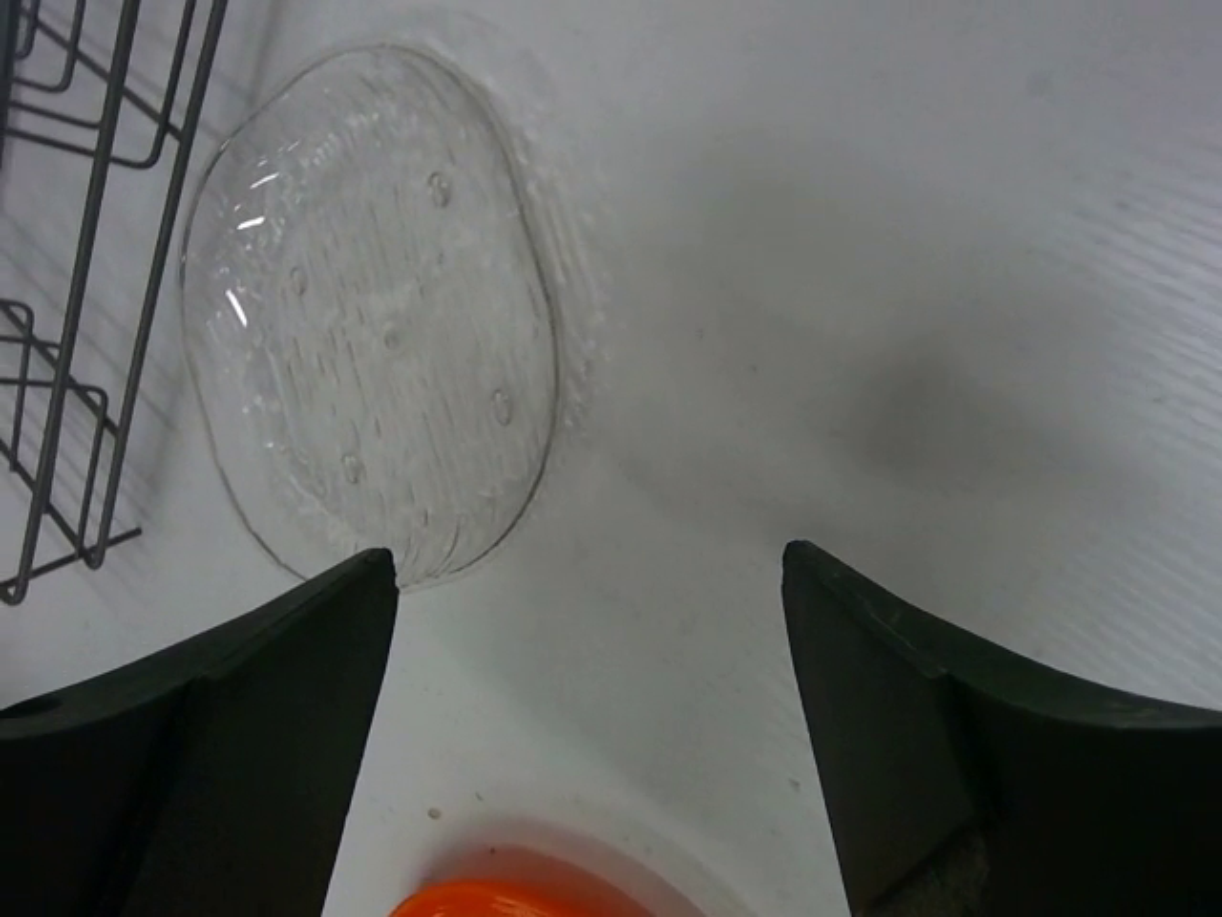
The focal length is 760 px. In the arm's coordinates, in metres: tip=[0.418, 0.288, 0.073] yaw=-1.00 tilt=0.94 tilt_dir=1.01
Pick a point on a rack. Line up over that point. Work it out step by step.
Rack: at (35, 115)
Where the gripper would land: (673, 534)
Gap right in the image ≈ -0.281 m
Gap up in the image ≈ 0.155 m
Image right, in the arm's axes = (cos(yaw), sin(yaw)) = (cos(-1.00), sin(-1.00)) = (0.540, -0.841)
Image up, in the arm's axes = (-sin(yaw), cos(yaw)) = (0.841, 0.540)
Move = gap right × image right + gap up × image up = -0.281 × (0.540, -0.841) + 0.155 × (0.841, 0.540) = (-0.021, 0.320) m
New position = tip + move = (0.418, 0.288) + (-0.021, 0.320) = (0.397, 0.608) m
Length of the move = √((-0.021)² + 0.320²) = 0.321 m
Already lined up (within 0.02 m)? 0.321 ≥ 0.02, so no
